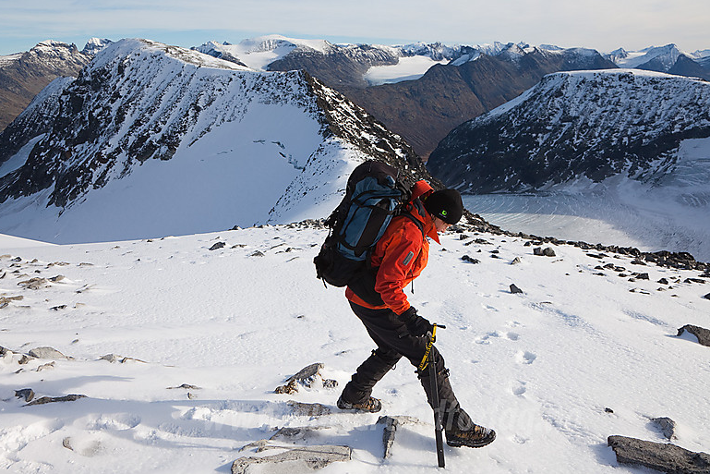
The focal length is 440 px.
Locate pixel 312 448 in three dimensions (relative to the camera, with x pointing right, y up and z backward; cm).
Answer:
(-33, -164, -334)

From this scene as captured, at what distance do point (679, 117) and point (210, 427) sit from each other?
9036cm

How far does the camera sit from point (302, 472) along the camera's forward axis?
10.0ft

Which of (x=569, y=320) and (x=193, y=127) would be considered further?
(x=193, y=127)

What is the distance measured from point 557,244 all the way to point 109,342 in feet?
48.8

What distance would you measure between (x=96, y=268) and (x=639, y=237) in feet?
186

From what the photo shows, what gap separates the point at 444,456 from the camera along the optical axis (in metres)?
3.39

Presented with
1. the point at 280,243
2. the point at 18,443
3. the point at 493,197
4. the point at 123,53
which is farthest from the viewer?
the point at 493,197

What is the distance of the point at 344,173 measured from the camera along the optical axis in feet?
94.7

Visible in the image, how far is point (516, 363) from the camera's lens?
220 inches

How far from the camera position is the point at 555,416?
13.9ft

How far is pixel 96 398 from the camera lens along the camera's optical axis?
3.79 meters

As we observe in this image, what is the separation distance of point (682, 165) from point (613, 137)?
17.0 metres

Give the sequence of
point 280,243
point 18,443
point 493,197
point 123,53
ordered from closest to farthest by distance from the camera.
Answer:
1. point 18,443
2. point 280,243
3. point 123,53
4. point 493,197

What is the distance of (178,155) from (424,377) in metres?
47.9

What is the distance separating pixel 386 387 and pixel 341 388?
1.64ft

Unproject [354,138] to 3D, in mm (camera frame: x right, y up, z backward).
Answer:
(-94, 8836, -39140)

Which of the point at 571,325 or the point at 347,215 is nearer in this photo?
the point at 347,215

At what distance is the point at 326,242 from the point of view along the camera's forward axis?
11.7 feet

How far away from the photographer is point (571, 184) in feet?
244

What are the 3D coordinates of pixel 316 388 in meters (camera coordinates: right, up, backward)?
(-0.41, -1.62, -4.60)

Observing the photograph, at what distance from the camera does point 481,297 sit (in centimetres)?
860

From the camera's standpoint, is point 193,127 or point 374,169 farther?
point 193,127
